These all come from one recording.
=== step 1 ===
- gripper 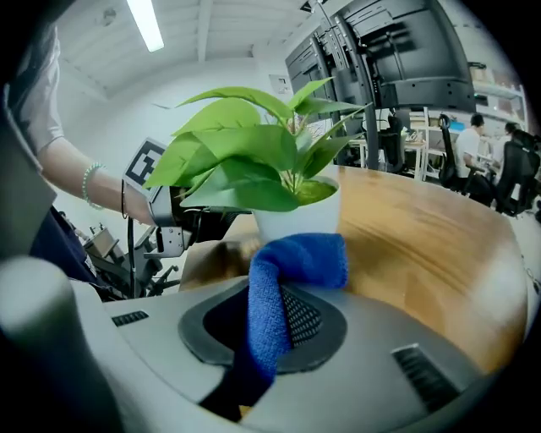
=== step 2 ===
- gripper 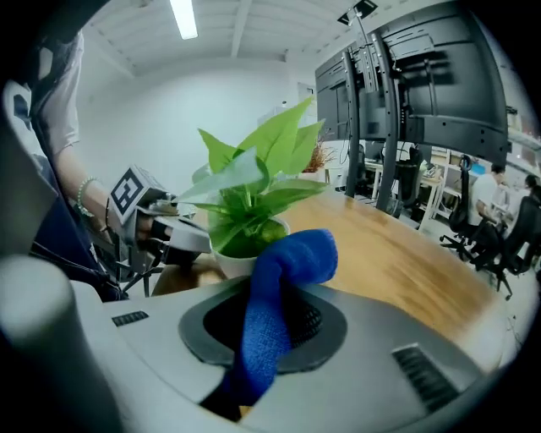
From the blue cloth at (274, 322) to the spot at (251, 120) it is 220.2 centimeters.
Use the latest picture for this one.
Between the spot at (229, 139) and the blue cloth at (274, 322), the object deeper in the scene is the spot at (229, 139).
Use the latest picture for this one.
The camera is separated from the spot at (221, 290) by 7.5 centimeters.
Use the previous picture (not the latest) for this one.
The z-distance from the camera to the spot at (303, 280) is 9.9 centimeters.
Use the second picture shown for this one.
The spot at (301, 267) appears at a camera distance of 9.8 centimeters.
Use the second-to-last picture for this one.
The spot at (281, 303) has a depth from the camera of 7.6 centimeters.
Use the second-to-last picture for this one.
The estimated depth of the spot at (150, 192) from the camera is 11.2 centimeters.
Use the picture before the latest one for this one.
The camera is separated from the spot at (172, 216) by 12.8 centimeters.
